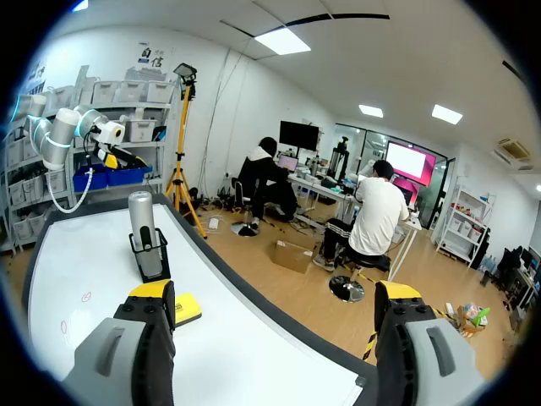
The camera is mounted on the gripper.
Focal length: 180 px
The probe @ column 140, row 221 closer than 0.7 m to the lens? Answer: yes
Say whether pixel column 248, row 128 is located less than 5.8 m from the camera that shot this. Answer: yes
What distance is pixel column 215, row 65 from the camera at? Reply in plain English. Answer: Roughly 2.04 m from the viewpoint.
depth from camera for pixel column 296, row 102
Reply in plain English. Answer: Depth: 3.69 m.
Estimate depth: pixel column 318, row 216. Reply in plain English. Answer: Estimated at 3.25 m.
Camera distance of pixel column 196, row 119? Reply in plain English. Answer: Maybe 2.24 m.
